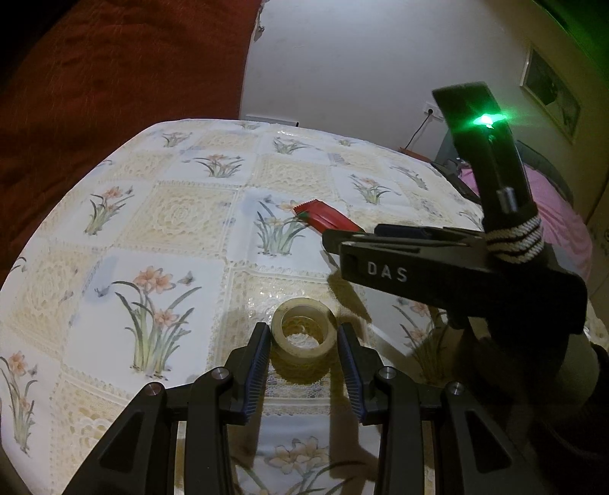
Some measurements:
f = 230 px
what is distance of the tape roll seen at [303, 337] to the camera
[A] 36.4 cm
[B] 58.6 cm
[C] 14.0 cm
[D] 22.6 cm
C
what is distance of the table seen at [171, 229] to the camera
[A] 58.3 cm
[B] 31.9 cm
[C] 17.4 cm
C
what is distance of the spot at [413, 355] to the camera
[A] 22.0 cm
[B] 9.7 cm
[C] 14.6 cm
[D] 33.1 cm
C
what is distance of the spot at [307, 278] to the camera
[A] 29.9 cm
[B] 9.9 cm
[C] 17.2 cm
C
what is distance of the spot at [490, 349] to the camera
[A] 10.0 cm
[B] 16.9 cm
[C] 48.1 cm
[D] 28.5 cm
A
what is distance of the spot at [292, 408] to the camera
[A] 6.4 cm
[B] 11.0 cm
B
